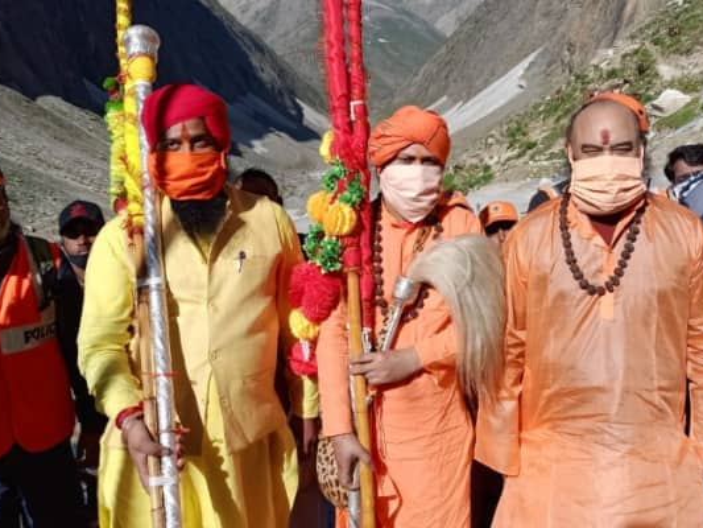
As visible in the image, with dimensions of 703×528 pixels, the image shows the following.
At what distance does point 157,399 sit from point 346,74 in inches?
51.1

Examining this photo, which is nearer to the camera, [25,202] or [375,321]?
[375,321]

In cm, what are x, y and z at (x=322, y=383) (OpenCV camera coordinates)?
(-11, 43, 271)

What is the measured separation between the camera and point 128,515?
8.90 ft

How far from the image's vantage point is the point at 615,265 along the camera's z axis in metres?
2.42

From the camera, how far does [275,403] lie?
2.78 m

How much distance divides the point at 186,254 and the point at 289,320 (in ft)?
1.50

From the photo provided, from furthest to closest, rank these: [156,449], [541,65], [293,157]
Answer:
1. [293,157]
2. [541,65]
3. [156,449]

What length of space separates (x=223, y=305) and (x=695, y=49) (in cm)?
2038

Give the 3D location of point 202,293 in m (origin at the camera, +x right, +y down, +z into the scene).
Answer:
(-0.52, 0.10, 2.58)

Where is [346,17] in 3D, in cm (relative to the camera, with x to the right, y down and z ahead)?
(-2, -87, 263)

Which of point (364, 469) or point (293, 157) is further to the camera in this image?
point (293, 157)

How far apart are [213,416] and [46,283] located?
114cm

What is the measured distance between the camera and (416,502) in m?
2.69

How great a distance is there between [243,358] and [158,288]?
0.40m

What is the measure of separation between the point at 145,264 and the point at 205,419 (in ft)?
1.90

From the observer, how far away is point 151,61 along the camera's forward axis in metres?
2.54

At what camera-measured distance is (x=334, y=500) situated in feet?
8.89

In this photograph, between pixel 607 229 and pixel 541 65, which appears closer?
pixel 607 229

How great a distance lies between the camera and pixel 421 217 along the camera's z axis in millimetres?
2748

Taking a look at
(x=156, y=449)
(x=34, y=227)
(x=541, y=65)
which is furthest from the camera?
(x=541, y=65)

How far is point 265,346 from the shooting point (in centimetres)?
271

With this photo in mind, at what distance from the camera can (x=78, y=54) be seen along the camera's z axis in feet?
173
